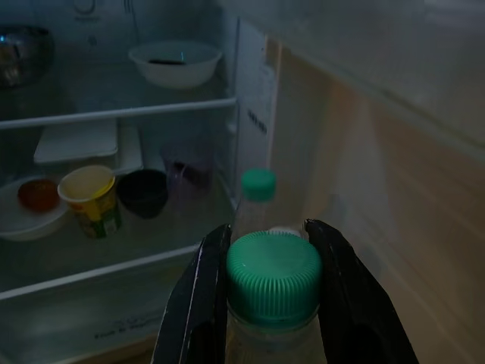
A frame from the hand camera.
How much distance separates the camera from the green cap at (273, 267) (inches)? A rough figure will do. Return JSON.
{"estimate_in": 3}
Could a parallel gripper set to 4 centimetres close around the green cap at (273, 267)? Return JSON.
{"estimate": true}
